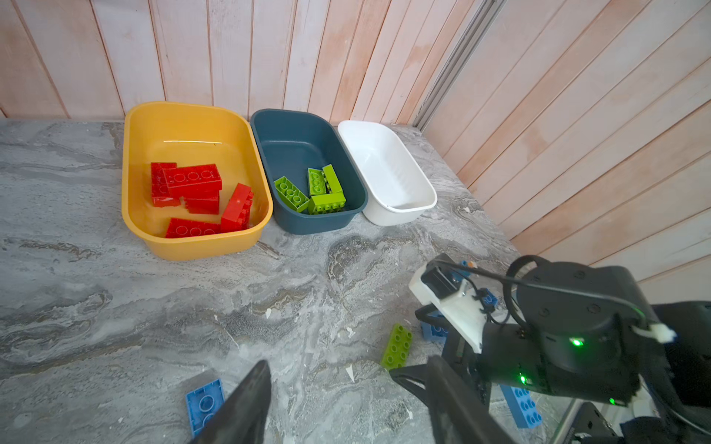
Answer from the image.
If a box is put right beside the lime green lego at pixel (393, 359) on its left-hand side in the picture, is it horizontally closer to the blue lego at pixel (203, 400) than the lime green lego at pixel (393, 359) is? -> yes
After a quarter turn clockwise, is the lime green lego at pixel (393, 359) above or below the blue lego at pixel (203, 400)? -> below
